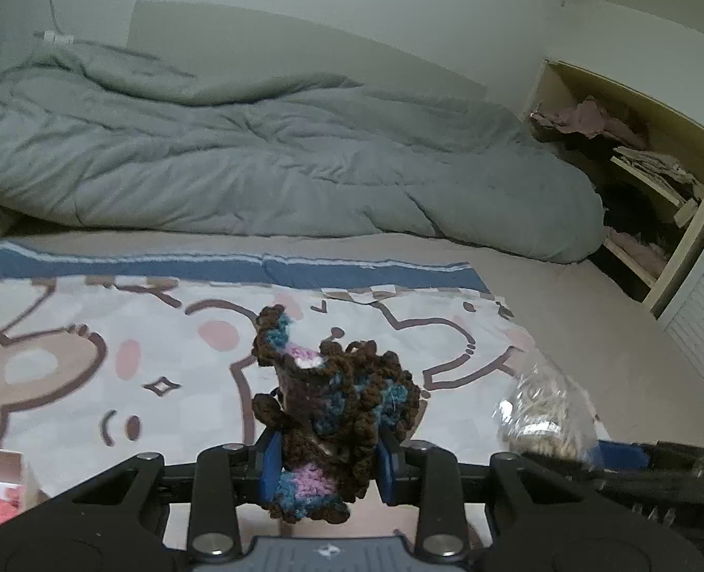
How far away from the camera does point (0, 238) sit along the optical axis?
18.05 inches

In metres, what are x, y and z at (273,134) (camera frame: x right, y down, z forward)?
(-0.162, -0.331, 0.794)

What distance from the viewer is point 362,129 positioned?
904 millimetres

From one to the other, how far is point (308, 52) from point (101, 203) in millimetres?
732

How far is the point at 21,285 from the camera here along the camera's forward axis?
354 mm

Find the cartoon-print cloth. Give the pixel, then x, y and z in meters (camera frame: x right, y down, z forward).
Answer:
(68,356), at (-0.289, 0.061, 0.321)

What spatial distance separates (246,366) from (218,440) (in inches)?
3.77

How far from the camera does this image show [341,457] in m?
0.13

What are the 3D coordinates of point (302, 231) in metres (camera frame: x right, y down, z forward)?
(-0.085, -0.096, 0.681)

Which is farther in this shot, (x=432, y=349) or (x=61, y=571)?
(x=432, y=349)

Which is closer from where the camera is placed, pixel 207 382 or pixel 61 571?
pixel 61 571

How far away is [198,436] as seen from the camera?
0.31m

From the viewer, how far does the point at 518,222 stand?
2.996 ft

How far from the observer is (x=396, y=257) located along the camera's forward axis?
0.71 meters

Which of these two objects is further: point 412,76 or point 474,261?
point 412,76

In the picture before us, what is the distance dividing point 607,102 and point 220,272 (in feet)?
4.83

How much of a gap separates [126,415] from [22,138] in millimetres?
473

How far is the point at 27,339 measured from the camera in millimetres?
316
